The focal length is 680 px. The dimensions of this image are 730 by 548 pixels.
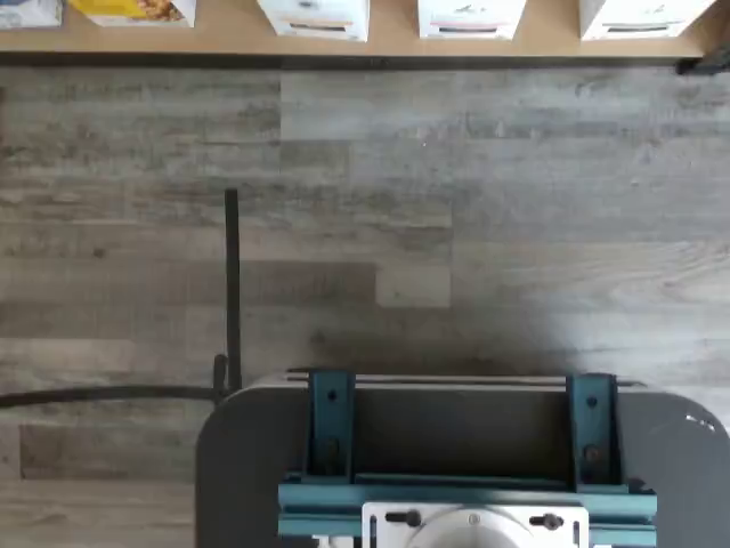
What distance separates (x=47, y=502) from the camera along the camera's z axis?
3.323ft

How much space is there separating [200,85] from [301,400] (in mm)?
552

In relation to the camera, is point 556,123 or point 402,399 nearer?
point 402,399

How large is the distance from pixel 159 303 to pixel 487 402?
555mm

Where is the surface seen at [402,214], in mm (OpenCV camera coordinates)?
(39, -103, 972)

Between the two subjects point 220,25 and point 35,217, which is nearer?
point 220,25

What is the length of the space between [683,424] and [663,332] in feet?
1.128

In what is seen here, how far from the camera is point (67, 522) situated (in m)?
1.009

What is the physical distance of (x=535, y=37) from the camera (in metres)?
0.884

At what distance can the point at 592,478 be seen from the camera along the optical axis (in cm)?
61.1

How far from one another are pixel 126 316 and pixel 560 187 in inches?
25.48

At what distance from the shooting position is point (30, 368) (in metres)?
1.016

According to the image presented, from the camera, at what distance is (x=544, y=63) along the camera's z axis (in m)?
0.934

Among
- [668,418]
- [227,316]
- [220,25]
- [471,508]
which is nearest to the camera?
[471,508]

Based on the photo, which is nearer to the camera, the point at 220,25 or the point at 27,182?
the point at 220,25

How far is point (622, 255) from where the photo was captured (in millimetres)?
951

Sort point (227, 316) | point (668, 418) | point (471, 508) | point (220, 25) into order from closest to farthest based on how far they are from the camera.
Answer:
1. point (471, 508)
2. point (668, 418)
3. point (220, 25)
4. point (227, 316)

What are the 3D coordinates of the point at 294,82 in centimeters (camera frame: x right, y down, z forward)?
(-11.4, -29.0, 98.4)

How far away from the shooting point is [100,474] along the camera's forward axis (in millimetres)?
1008

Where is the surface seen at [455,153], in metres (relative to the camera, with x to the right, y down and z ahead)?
(0.114, -0.186, 0.965)

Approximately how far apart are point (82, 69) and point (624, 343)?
34.04 inches

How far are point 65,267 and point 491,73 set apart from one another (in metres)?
0.672

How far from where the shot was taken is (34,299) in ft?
3.330
